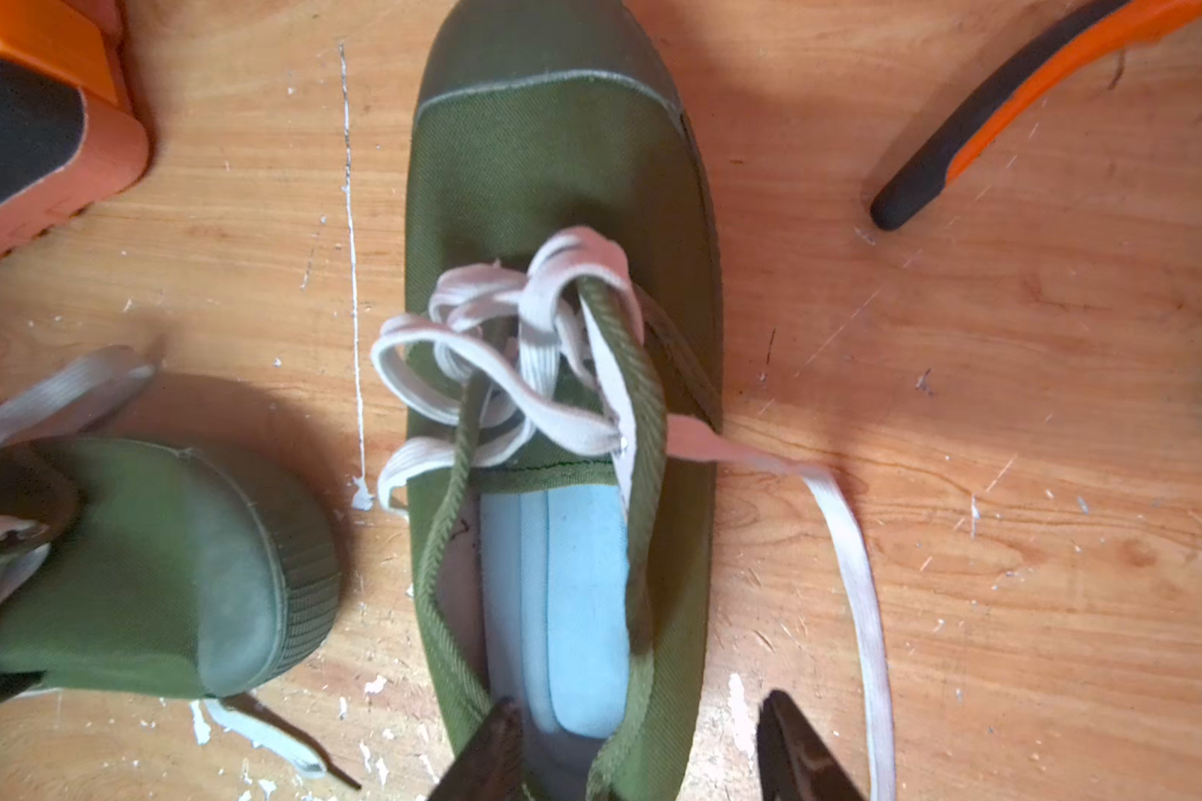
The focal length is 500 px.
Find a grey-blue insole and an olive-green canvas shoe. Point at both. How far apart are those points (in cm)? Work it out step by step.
Grey-blue insole: at (553, 535), depth: about 17.0 cm
Olive-green canvas shoe: at (141, 566), depth: about 18.8 cm
Difference in the image plane: about 15.8 cm
Depth difference = 18.8 - 17.0 = 1.8 cm
Distance = sqrt(difference in the image plane^2 + depth difference^2) = sqrt(15.8^2 + 1.8^2) = 15.9 cm
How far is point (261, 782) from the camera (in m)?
0.234
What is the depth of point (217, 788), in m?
0.240
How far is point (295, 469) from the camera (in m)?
0.224
